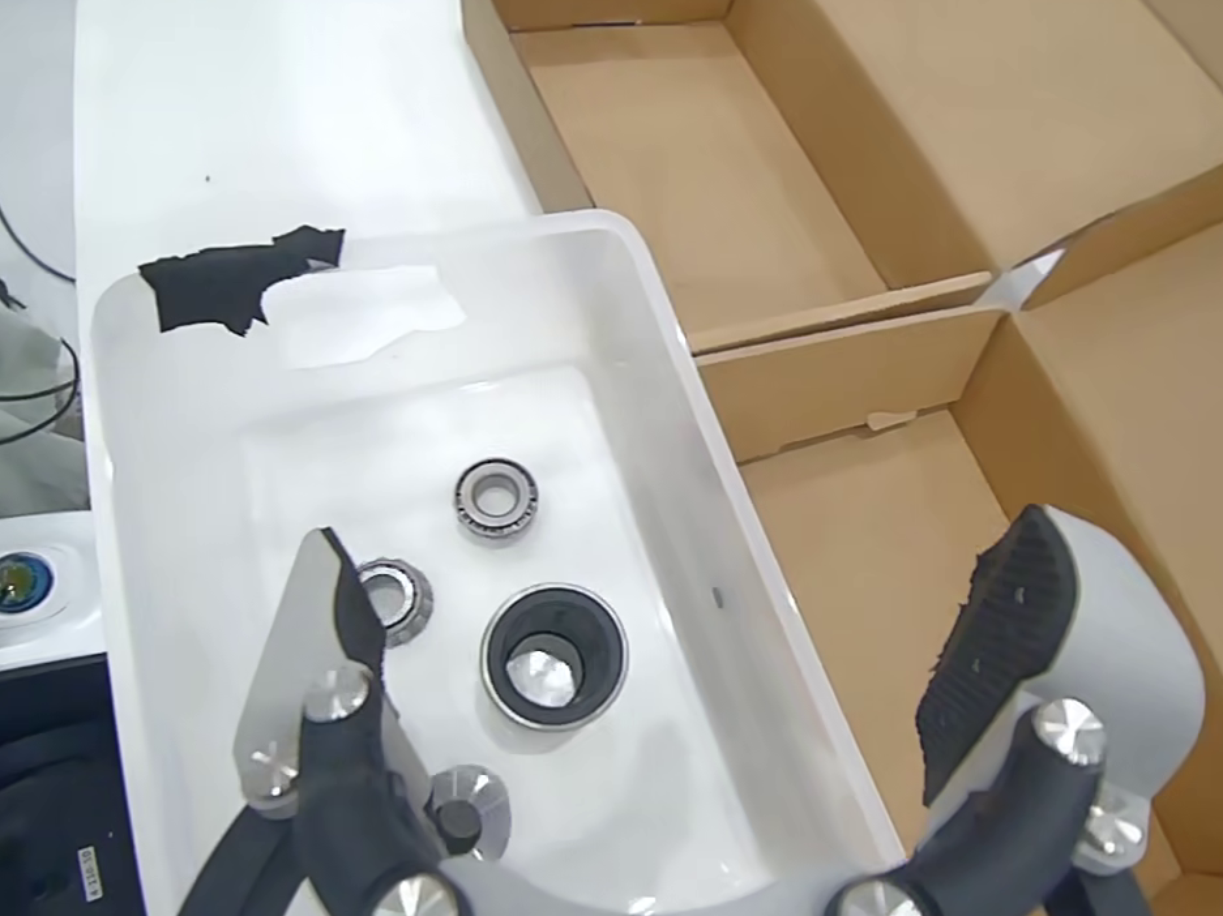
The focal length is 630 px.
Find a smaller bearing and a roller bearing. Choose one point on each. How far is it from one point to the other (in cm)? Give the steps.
Smaller bearing: at (398, 598), depth ~ 27.0 cm
Roller bearing: at (495, 501), depth ~ 30.2 cm
Difference across the image ~ 5.3 cm
Depth difference = 30.2 - 27.0 = 3.2 cm
Total distance = sqrt(difference across the image**2 + depth difference**2) = sqrt(5.3**2 + 3.2**2) = 6.2 cm
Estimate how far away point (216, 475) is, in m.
0.277
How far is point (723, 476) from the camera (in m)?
0.227
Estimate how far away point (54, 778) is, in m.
0.477
